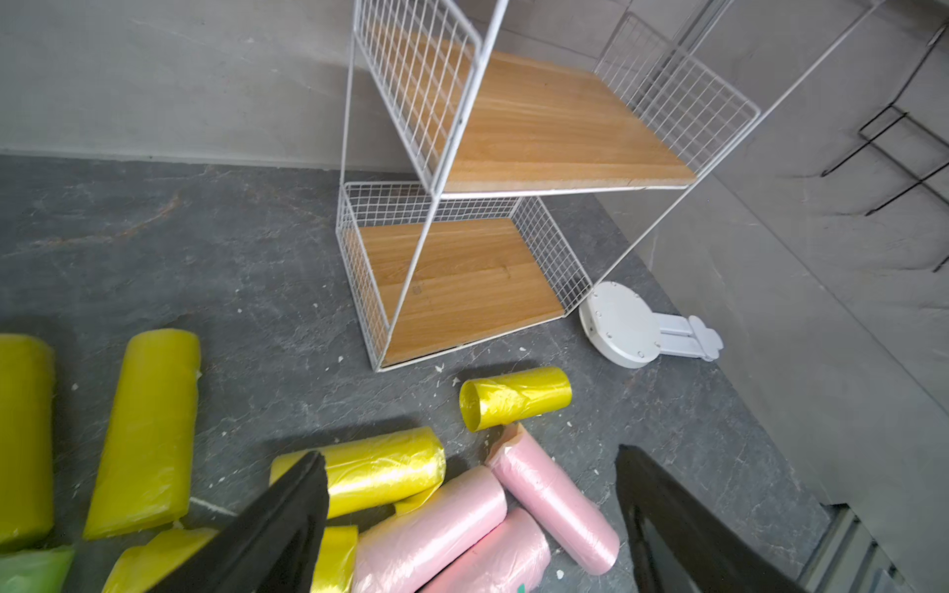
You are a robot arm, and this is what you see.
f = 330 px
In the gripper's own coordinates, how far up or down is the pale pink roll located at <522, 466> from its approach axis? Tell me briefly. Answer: Move 8.3 inches down.
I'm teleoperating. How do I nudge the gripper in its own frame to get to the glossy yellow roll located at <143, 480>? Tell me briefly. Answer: Travel 8.9 inches left, 5.0 inches down and 3.3 inches forward.
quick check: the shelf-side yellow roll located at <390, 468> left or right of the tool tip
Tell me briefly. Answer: Hmm, left.
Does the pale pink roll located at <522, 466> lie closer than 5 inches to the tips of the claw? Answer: No
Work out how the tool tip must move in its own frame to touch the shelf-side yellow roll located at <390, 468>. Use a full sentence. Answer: Move the gripper 2.7 inches left, 6.5 inches down and 4.7 inches forward.
